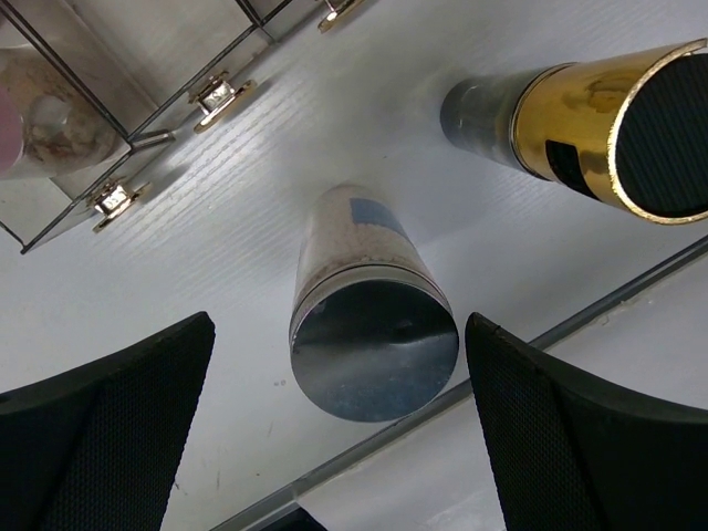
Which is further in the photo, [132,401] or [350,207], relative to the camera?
[350,207]

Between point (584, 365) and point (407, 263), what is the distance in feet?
0.803

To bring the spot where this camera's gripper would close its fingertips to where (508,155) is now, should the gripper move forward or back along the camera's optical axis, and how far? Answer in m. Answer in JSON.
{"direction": "forward", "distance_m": 0.020}

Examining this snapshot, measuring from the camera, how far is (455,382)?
0.332m

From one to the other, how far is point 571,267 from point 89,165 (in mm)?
313

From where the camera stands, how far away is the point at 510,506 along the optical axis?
10.4cm

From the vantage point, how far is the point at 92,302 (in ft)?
0.956

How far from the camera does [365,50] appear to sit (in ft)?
0.804

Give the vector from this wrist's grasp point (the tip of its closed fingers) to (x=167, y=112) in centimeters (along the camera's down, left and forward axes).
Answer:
(-9.4, 8.5, 6.2)

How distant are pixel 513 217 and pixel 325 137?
133 mm

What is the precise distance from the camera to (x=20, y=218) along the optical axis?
26.7 centimetres

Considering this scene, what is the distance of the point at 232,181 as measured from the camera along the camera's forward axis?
0.268 m

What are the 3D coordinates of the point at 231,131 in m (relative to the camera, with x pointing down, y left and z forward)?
(-0.082, 0.073, 0.257)

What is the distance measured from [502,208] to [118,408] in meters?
0.252

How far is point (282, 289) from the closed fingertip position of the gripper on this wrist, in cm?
15.2

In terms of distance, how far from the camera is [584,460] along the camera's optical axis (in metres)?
0.070

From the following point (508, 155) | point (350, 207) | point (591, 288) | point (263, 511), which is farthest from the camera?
point (263, 511)

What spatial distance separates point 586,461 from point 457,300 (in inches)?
9.46

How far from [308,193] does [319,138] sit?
0.034m

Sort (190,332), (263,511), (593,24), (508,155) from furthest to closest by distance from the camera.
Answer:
(263,511) > (593,24) > (508,155) > (190,332)

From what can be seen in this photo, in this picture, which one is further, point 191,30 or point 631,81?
point 191,30

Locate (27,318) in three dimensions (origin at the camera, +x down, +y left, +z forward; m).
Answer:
(0.033, 0.223, 0.293)

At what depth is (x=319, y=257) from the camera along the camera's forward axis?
16.8 cm

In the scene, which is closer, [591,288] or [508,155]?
[508,155]

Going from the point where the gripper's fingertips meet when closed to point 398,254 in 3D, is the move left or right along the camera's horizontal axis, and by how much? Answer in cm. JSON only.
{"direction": "right", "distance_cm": 2.2}

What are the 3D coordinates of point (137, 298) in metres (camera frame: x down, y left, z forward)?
(0.019, 0.146, 0.292)

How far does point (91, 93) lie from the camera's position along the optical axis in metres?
0.192
